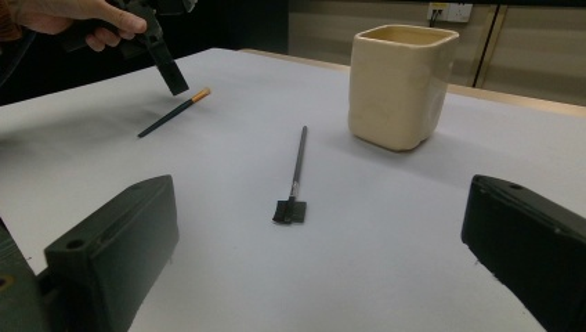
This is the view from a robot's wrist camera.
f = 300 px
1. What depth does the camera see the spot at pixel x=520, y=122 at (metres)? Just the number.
0.363
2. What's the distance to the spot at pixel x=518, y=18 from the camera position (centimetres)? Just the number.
118.3
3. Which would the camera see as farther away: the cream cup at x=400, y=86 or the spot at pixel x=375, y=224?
cream cup at x=400, y=86
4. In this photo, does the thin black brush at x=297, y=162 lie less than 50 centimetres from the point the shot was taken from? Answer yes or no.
yes
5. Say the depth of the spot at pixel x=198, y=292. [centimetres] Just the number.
19.5
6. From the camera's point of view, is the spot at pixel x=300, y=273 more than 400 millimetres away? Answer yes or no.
no
